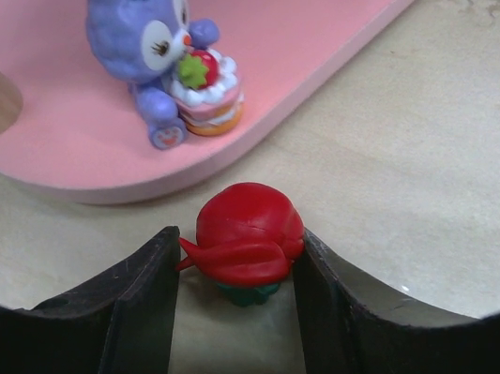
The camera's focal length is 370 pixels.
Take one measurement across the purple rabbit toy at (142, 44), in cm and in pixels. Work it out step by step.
Actual span: about 3.2 cm
Edge pixels: (105, 68), (189, 14)
Span in the image = sqrt((189 - 105)^2 + (68 - 14)^2) = 100 px
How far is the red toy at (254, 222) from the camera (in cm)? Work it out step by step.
Actual span: about 3.3 cm
Edge pixels: (218, 282), (275, 189)
Span in the image = sqrt((275 - 218)^2 + (282 - 189)^2) = 109 px
Distance from the camera = focal length * actual span / span in the image = 370 * 3.3 / 109 = 11.2 cm
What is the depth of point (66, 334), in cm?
5.0
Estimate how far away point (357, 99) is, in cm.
17.9
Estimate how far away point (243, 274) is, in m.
0.10
